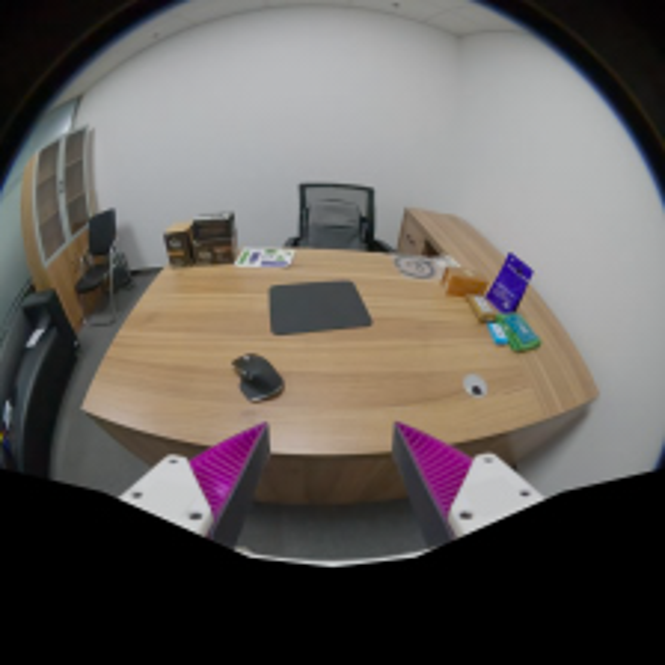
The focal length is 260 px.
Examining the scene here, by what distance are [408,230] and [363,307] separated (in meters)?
1.08

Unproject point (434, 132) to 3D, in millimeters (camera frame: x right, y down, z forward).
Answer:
(774, -1512, 1405)

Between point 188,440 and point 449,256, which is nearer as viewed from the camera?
point 188,440

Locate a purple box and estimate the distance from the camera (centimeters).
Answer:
(512,283), 71.7 centimeters

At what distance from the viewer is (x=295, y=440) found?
0.42 m

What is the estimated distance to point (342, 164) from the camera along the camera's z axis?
1.64m

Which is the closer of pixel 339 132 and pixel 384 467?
pixel 384 467

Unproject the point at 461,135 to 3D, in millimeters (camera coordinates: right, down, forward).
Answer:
(993, -1514, 1359)

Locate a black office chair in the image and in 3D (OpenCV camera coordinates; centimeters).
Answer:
[336,215], at (2.1, -59.4, 123.9)

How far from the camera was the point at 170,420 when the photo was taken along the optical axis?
1.348 ft

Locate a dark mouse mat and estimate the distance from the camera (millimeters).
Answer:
[322, 307], 693 millimeters

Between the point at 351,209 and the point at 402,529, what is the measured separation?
1.56 metres

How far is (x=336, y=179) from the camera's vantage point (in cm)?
171.8

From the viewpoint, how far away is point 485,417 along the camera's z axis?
1.564 ft

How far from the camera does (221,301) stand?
2.247ft

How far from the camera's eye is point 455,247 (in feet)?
3.71

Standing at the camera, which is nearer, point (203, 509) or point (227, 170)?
point (203, 509)

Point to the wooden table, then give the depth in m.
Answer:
(179,328), 0.593 m

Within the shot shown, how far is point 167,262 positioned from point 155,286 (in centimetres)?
175.4

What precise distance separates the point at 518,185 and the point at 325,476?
1590 millimetres

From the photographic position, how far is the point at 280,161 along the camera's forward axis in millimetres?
1595
